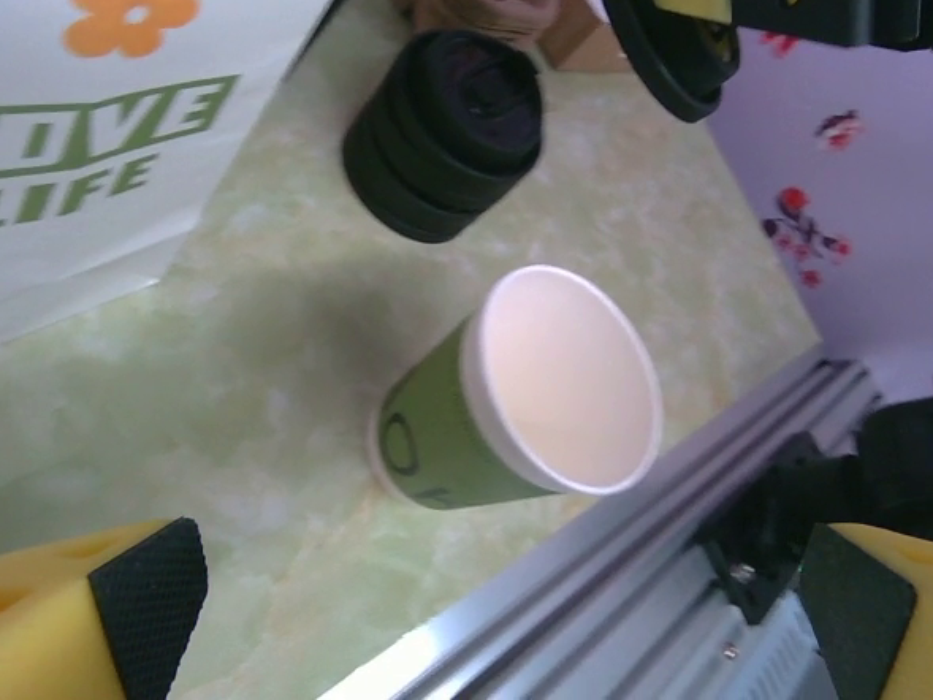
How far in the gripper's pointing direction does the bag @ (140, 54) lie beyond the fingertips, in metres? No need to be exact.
0.07 metres from the fingertips.
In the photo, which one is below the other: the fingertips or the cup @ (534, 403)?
In the photo, the fingertips are below the cup @ (534, 403).
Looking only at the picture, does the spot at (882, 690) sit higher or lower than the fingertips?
The spot at (882, 690) is lower in the picture.
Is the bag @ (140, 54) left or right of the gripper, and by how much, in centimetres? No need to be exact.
Maybe 7 centimetres to the left.
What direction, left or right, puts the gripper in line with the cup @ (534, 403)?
Looks like right.
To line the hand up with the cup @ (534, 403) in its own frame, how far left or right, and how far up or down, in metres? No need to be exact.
You'd move 0.01 metres to the right and 0.09 metres down.
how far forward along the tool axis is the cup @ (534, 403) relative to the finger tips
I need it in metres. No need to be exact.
The cup @ (534, 403) is 0.15 metres ahead.
